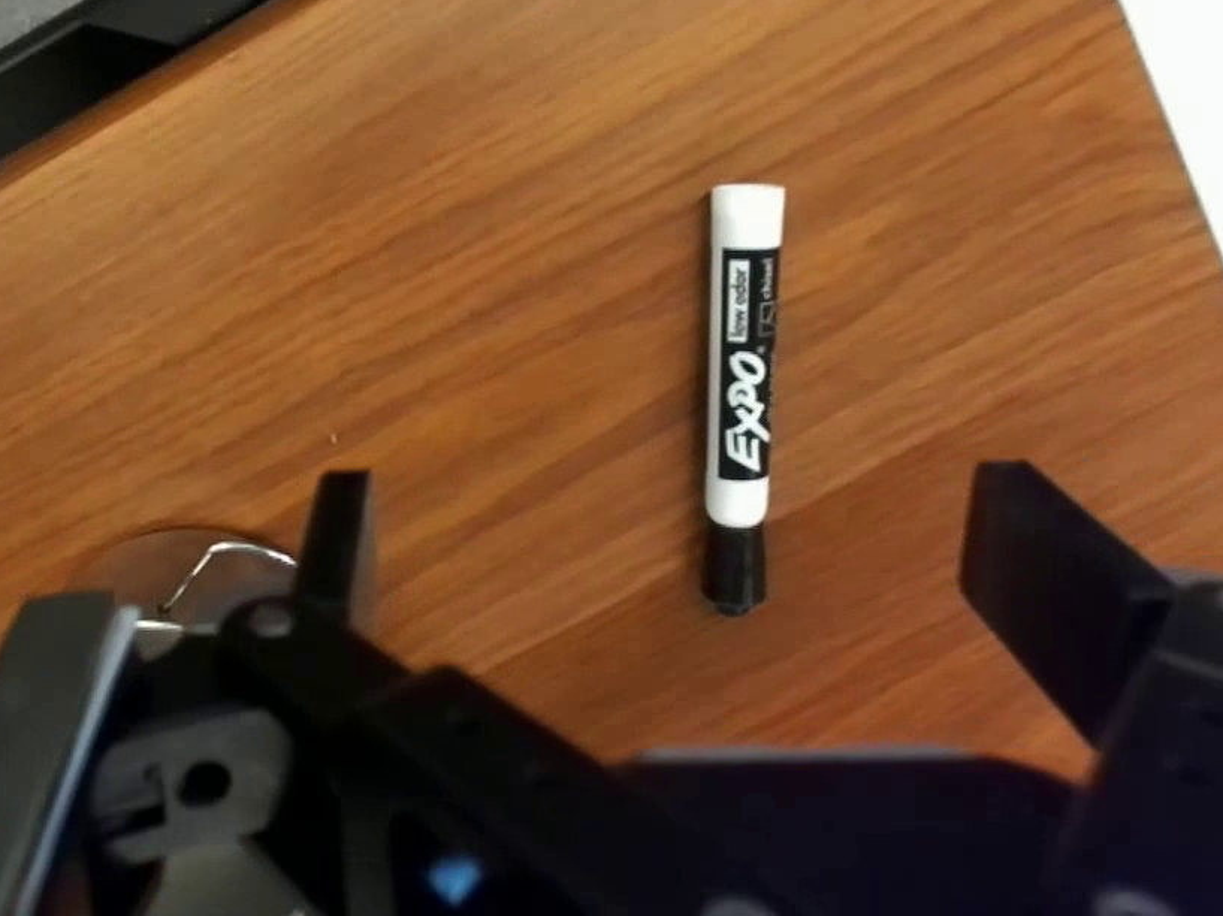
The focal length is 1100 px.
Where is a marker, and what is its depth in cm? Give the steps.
Pixel: (746, 203)
Edge pixels: (739, 615), (747, 184)
Apparent size = √((747 - 739)² + (615 - 184)²) = 431 px
Real size ≈ 12.3 cm
Distance = focal length · real size / apparent size = 1100 · 12.3 / 431 = 31.4 cm
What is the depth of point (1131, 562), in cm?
13.4
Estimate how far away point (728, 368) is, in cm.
29.9
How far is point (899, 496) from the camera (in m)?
0.325
